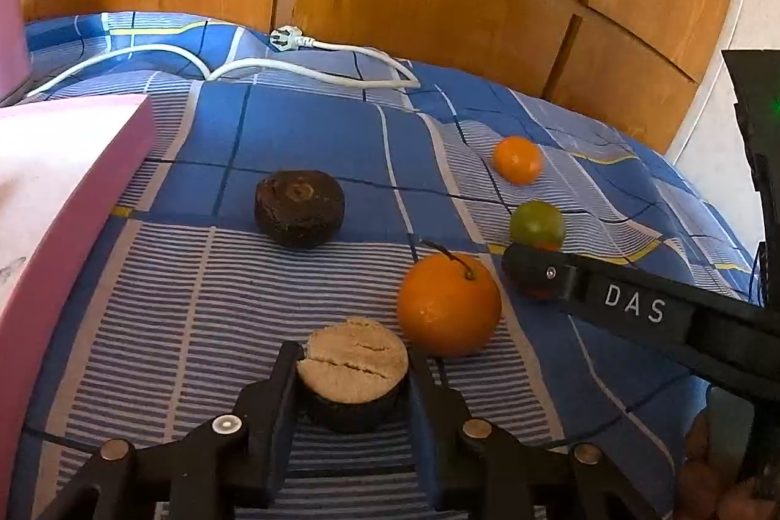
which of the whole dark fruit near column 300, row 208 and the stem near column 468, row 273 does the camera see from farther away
whole dark fruit

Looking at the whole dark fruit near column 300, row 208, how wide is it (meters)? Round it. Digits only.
0.04

